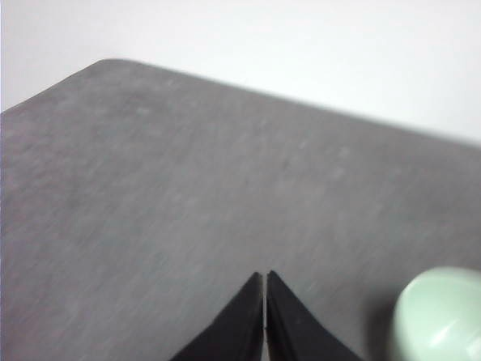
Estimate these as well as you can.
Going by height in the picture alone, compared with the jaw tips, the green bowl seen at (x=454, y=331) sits lower.
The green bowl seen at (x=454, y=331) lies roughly 23.5cm from the fingertips.
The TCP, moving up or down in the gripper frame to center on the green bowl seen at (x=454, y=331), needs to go 13.1cm down.
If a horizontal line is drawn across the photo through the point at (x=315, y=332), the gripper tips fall above it.
